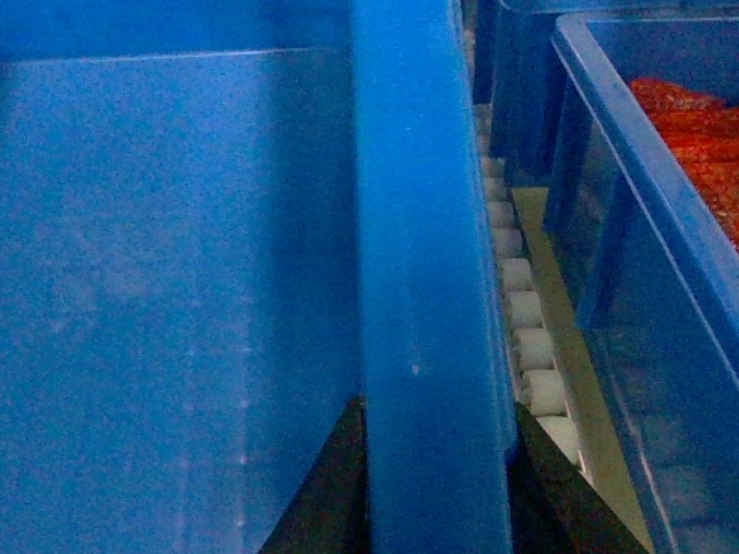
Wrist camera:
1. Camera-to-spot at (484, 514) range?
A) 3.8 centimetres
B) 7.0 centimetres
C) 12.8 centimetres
B)
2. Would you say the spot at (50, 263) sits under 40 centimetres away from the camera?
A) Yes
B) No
A)
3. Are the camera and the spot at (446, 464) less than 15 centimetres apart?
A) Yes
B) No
A)
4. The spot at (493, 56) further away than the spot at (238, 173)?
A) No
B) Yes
B)
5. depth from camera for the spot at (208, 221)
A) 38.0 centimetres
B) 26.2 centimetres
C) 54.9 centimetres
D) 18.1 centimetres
B)
